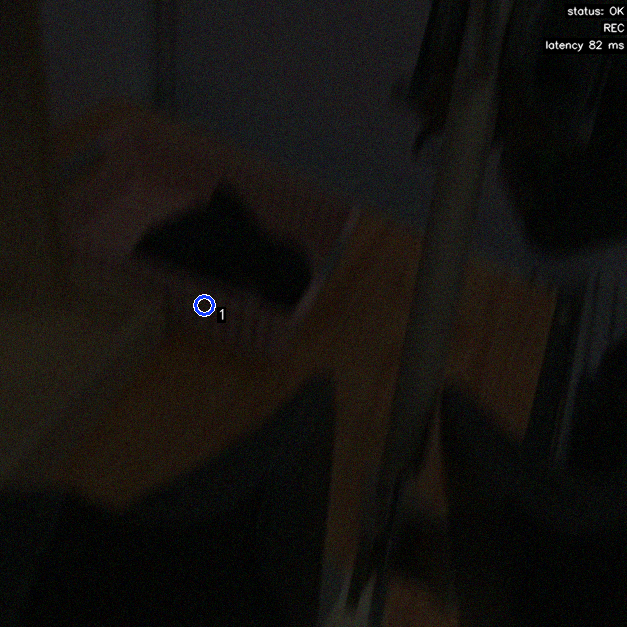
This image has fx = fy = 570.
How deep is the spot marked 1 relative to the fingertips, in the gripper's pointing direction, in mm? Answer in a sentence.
The spot marked 1 is 266 millimeters ahead.
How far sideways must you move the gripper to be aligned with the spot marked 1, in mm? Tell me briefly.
176 millimeters left, approximately.
